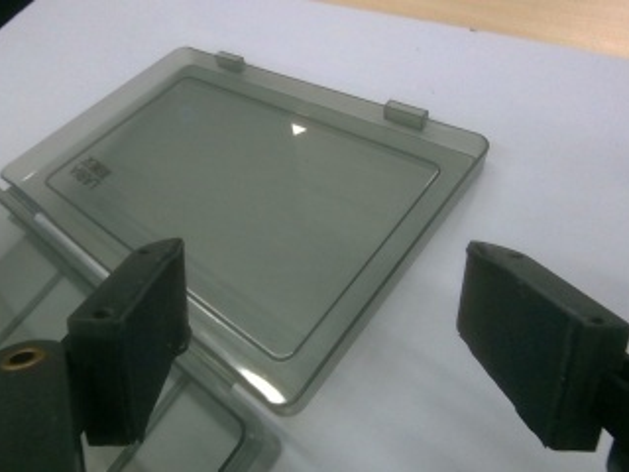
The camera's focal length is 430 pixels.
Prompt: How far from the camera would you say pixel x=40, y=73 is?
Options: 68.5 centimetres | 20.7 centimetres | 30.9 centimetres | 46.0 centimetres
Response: 30.9 centimetres

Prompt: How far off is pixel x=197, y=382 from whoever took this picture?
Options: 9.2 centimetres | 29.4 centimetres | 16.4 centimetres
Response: 16.4 centimetres

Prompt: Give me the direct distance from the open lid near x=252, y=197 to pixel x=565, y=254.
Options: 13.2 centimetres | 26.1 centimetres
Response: 13.2 centimetres

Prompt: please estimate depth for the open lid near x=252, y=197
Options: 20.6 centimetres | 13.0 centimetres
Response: 20.6 centimetres

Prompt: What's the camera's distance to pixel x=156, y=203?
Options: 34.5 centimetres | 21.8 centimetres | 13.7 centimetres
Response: 21.8 centimetres

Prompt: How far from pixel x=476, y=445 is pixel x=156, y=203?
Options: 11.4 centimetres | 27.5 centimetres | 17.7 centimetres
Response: 17.7 centimetres

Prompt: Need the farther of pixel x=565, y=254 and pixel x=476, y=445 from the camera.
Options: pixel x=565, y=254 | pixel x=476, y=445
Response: pixel x=565, y=254

